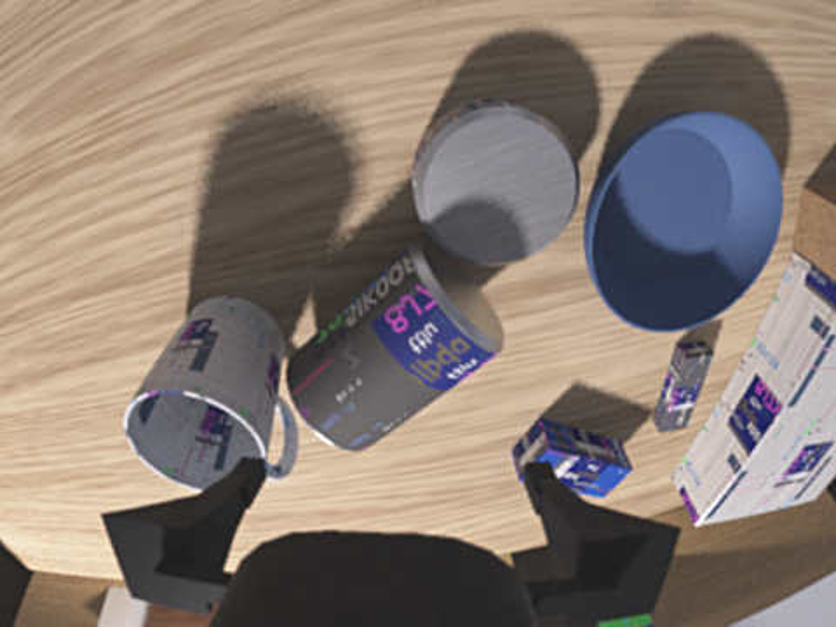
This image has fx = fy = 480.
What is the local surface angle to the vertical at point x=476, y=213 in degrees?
90°
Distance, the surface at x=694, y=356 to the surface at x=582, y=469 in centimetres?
12cm
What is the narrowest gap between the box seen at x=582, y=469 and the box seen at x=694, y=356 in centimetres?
3cm
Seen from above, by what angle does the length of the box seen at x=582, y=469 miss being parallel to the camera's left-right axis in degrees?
26°
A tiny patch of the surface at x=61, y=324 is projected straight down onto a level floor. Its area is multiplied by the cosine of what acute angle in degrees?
0°
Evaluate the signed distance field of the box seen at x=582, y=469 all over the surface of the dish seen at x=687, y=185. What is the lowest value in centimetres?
11cm
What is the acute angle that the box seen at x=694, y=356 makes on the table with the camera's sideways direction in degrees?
86°
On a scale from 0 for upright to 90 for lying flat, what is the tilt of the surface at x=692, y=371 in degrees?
89°
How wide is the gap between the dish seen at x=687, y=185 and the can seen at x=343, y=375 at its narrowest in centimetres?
6cm
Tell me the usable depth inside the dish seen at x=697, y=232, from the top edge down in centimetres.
3cm
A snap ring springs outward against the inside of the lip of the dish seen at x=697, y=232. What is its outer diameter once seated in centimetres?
14cm
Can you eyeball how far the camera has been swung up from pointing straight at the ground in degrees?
33°
